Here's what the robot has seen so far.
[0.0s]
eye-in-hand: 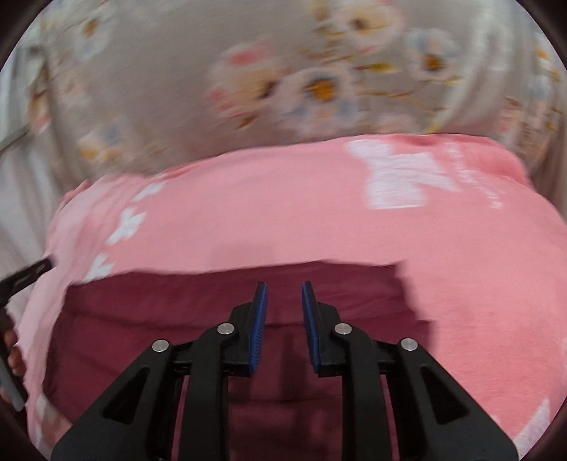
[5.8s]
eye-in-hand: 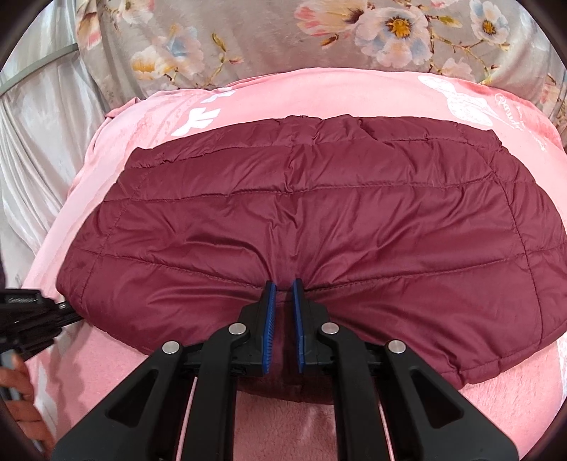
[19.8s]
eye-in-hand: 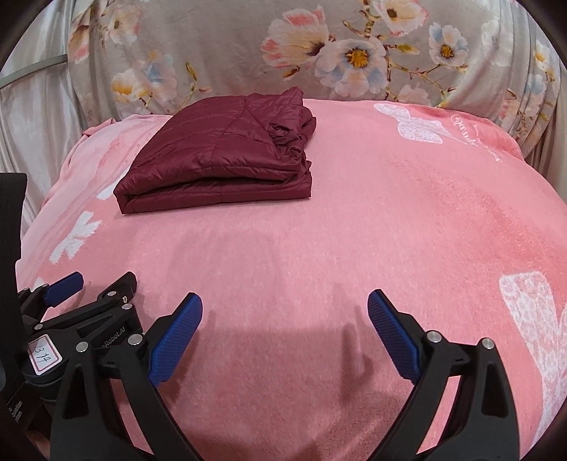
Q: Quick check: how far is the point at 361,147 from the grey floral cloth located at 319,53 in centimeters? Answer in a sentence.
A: The distance is about 34.4 centimeters.
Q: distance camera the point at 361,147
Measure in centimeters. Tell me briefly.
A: 32.5 centimeters from the camera.
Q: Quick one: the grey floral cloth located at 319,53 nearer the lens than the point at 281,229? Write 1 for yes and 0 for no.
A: 0
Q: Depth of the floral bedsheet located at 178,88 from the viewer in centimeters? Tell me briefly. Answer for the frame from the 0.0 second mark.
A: Around 37.3 centimeters.
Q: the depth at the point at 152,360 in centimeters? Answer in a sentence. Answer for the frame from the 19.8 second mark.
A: I'd estimate 5.7 centimeters.
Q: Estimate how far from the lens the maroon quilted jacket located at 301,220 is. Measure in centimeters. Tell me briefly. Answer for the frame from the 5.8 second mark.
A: 13.2 centimeters or so.
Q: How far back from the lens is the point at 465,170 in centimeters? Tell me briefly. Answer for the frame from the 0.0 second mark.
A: Close to 39.1 centimeters.
